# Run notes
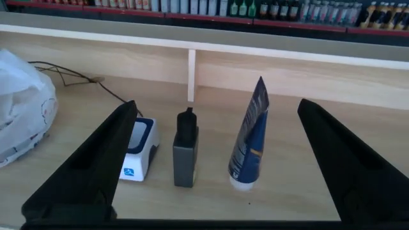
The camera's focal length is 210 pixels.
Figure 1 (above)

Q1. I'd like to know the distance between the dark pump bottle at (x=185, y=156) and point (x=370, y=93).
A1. about 54.1 centimeters

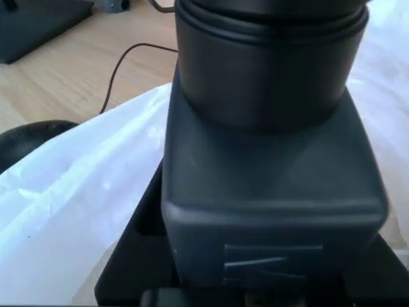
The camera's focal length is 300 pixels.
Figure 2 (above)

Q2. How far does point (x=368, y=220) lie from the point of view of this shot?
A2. about 5.3 centimeters

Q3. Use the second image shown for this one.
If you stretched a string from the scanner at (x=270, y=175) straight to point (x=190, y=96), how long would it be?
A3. about 2.4 centimeters

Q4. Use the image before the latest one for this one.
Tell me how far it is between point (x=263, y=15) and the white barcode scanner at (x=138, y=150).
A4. about 177.4 centimeters

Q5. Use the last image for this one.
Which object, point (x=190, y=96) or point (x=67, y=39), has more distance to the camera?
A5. point (x=67, y=39)

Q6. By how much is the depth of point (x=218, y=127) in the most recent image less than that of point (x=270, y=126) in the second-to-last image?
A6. 39.4 centimeters

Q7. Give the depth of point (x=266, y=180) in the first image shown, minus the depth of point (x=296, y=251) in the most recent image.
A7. 29.2 centimeters

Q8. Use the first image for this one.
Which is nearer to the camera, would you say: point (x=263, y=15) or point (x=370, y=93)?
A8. point (x=370, y=93)

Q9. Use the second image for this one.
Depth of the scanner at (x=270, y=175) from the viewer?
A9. about 5.8 centimeters

